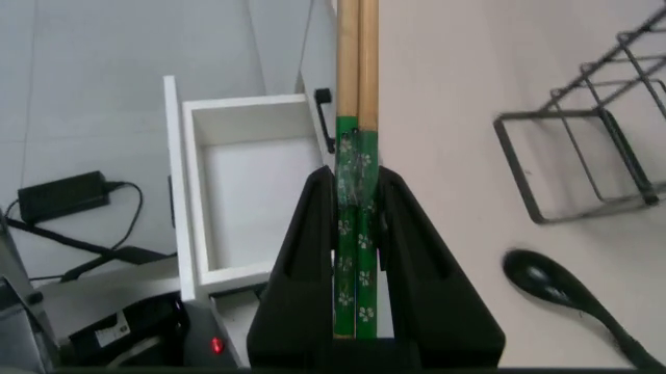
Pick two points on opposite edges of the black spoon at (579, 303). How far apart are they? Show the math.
Real span ≈ 13.8 cm
Endpoints: (505, 253), (642, 346)
Apparent span = √((642 − 505)² + (346 − 253)²) = 166 px
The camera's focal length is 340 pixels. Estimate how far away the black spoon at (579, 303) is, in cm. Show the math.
Distance = focal length × real span ÷ apparent span = 340 × 13.8 ÷ 166 = 28.3 cm
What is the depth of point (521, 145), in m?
0.353
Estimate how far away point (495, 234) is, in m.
0.311
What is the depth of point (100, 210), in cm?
98.6
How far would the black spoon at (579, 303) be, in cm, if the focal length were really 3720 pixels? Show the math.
Distance = focal length × real span ÷ apparent span = 3720 × 13.8 ÷ 166 = 309.3 cm
